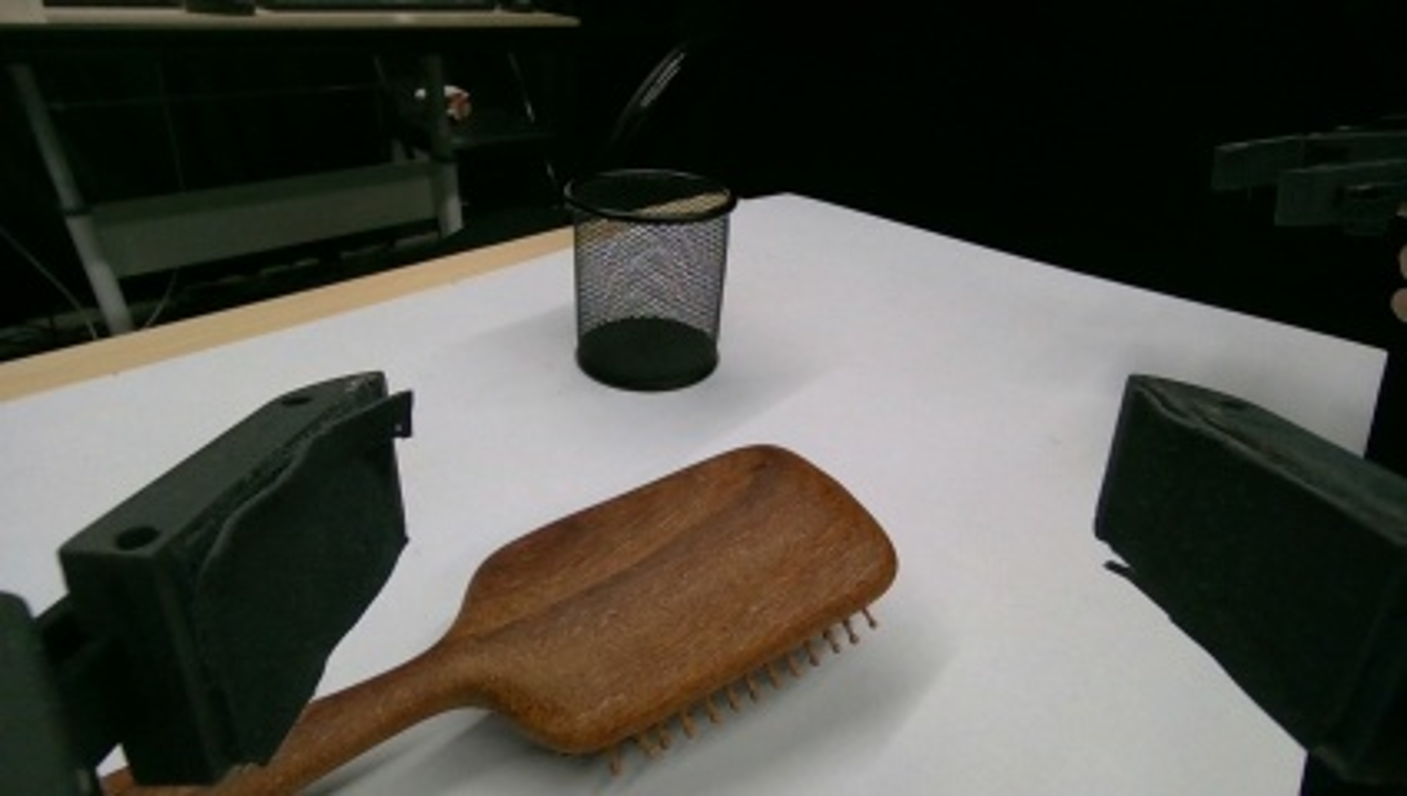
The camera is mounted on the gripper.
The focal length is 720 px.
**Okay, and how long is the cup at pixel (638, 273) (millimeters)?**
About 124 millimeters.

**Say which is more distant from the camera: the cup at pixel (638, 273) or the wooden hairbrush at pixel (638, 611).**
The cup is more distant.

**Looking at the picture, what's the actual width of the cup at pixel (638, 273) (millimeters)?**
My estimate is 78 millimeters.

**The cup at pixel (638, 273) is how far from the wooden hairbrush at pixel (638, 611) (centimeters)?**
About 20.0 centimeters, straight-line.

